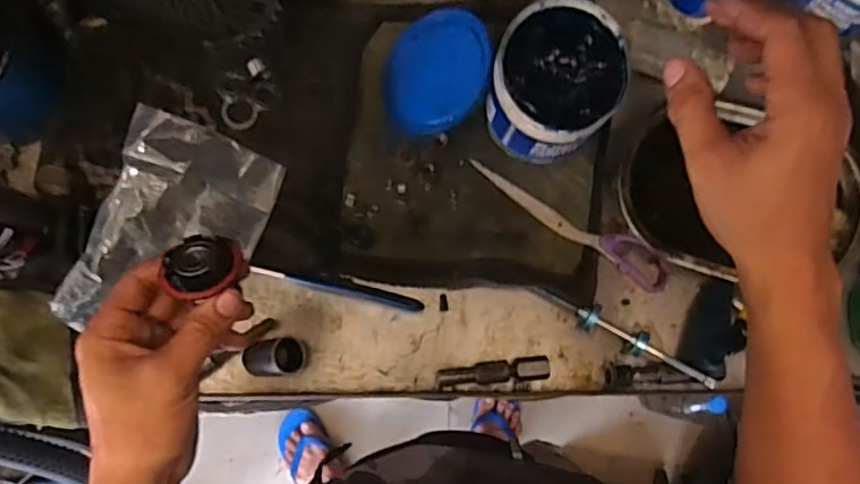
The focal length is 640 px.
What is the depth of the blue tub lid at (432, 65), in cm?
53.3
